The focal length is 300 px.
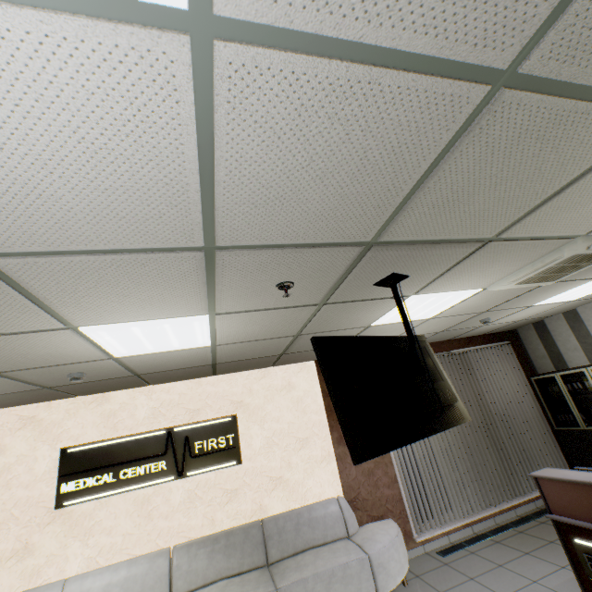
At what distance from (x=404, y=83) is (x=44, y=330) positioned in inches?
106

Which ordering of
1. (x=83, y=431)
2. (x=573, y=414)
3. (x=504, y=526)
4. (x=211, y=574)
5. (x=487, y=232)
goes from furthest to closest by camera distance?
1. (x=573, y=414)
2. (x=504, y=526)
3. (x=83, y=431)
4. (x=211, y=574)
5. (x=487, y=232)

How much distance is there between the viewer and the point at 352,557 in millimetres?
3799

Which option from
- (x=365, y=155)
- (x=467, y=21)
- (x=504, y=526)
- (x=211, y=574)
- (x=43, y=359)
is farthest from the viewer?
(x=504, y=526)

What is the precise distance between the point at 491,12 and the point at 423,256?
1.55m

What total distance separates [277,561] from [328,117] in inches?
206

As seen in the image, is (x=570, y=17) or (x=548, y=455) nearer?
(x=570, y=17)

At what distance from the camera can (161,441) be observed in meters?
4.52

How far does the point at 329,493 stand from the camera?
4809 millimetres

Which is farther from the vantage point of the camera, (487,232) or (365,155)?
(487,232)

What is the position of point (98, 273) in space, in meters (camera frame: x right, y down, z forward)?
(-1.08, -0.12, 1.62)

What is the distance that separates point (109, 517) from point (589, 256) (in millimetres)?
6484

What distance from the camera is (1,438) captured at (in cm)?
413

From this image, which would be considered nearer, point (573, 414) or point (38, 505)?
point (38, 505)

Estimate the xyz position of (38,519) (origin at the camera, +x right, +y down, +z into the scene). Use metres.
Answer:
(-3.38, 2.93, 3.89)

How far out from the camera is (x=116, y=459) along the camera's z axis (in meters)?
4.30

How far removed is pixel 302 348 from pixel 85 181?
12.0 feet

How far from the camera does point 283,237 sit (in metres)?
1.64

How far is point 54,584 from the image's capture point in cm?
359

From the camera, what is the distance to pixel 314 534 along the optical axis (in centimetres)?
429

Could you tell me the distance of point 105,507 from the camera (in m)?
4.09

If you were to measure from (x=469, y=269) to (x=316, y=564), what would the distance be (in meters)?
4.02

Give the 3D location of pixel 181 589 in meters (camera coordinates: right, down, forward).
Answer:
(-1.43, 3.68, 3.71)
